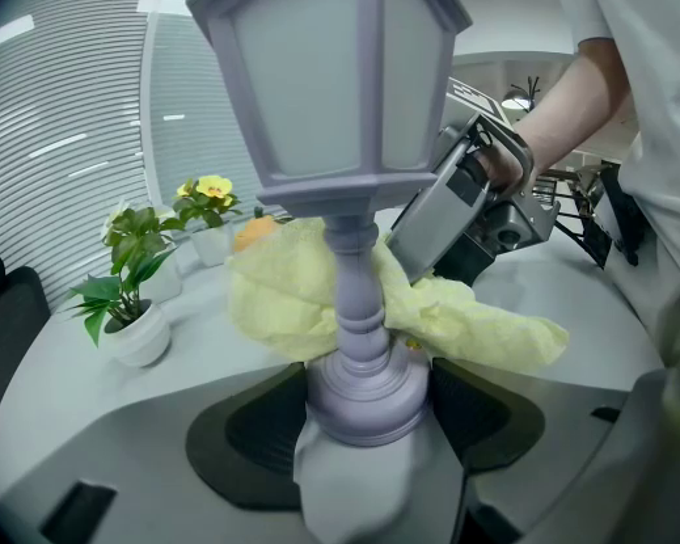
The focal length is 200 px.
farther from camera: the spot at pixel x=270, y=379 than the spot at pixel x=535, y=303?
no
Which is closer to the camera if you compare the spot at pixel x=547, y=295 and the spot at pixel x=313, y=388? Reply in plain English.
Of the spot at pixel x=547, y=295 and the spot at pixel x=313, y=388, the camera is closer to the spot at pixel x=313, y=388.
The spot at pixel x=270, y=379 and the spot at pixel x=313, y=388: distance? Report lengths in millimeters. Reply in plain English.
Straight-line distance, the spot at pixel x=270, y=379 to the spot at pixel x=313, y=388: 25 millimeters.
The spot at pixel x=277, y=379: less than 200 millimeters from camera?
yes
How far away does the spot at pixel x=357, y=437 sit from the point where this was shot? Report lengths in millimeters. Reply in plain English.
The distance between the lens and the spot at pixel x=357, y=437 is 78 millimeters.
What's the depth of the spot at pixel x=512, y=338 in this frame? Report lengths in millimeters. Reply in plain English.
The scene depth at the spot at pixel x=512, y=338 is 70 millimeters.
